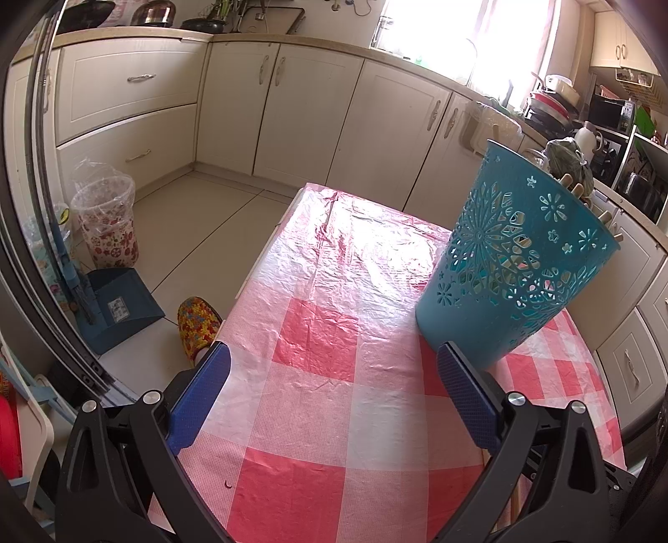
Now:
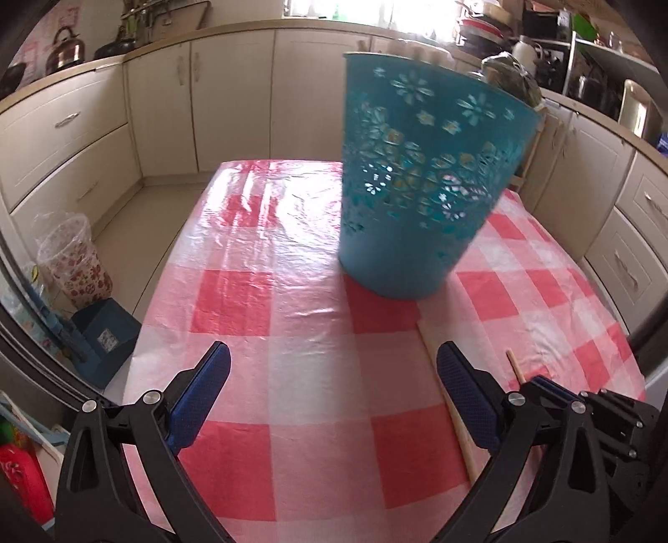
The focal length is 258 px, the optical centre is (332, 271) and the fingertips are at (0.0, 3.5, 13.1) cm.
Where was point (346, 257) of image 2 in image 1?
[427, 320]
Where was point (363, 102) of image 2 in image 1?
[507, 201]
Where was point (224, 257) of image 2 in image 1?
[312, 289]
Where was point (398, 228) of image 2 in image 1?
[492, 313]
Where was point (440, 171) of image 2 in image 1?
[544, 279]
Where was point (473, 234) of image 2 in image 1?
[538, 329]
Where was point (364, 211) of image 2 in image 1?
[468, 290]
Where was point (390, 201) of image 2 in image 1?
[497, 290]
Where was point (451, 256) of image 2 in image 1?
[517, 343]
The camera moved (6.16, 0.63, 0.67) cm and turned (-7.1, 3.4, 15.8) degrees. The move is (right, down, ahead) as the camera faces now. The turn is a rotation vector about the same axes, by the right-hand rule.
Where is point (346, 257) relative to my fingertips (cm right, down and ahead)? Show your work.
Match in image 1: (427, 320)
Lens distortion: too large to triangulate
Depth ≈ 20.1 cm
Right of the camera = (x − centre x) × depth / focal length = (346 − 332) × 20.1 / 258 = 1.1 cm
Down from the camera = (y − centre y) × depth / focal length = (257 − 271) × 20.1 / 258 = -1.1 cm
From the fingertips = (right, down, depth) − fingertips = (1.1, -1.1, 20.1) − (0.0, 3.5, 13.1) = (1.1, -4.6, 7.0) cm
Is that point where the fingertips would close? no
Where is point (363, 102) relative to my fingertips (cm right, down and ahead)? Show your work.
Match in image 1: (507, 201)
Lens distortion: too large to triangulate
Depth ≈ 11.3 cm
Right of the camera ≈ 1.6 cm
Down from the camera ≈ -8.8 cm
From the fingertips = (right, down, depth) − fingertips = (1.6, -8.8, 11.3) − (0.0, 3.5, 13.1) = (1.6, -12.3, -1.8) cm
Is that point where the fingertips would close? no
